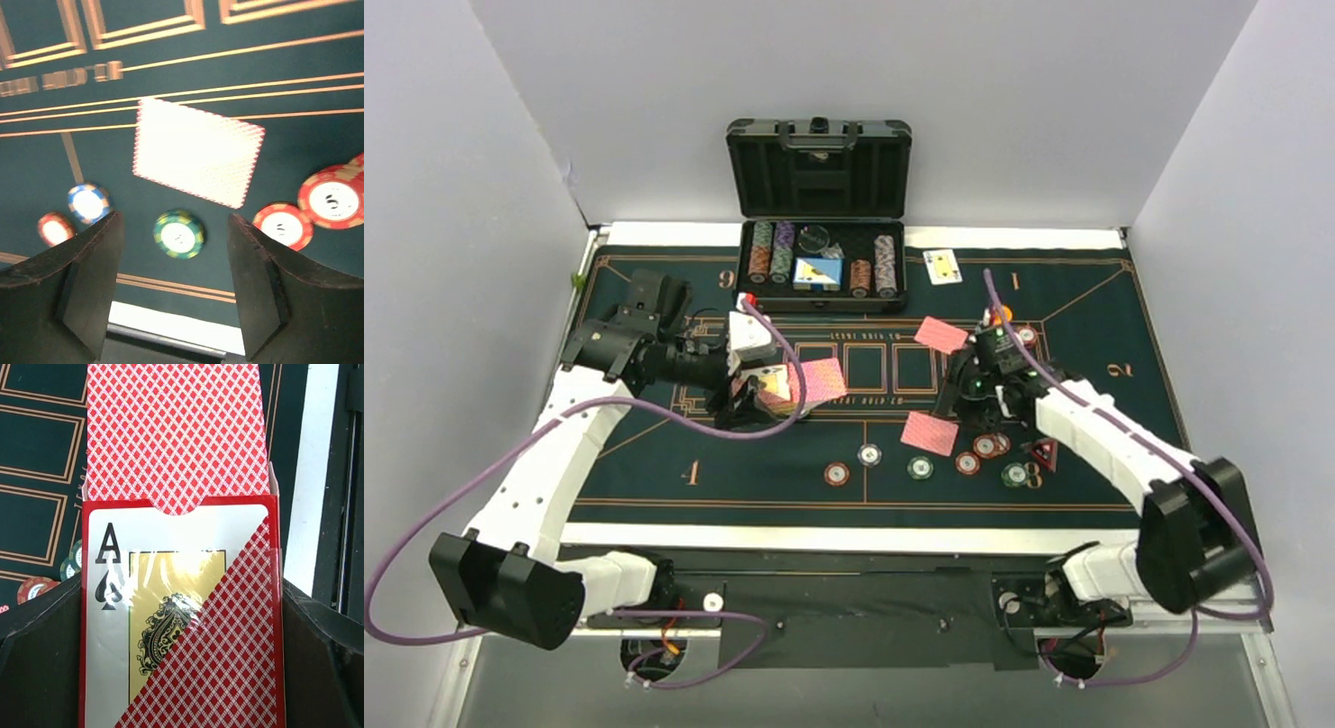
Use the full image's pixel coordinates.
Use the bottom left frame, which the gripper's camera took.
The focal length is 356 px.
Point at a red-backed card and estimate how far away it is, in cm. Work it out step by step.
Pixel: (170, 414)
Endpoints: (87, 431), (262, 413)
Size in the image = √((262 - 87)² + (431 - 413)²) = 176 px
Real size ≈ 6.2 cm
Depth = focal length · real size / size in the image = 356 · 6.2 / 176 = 12.5 cm
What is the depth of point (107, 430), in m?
0.126
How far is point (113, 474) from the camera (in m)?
0.121
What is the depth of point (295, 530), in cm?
39.3
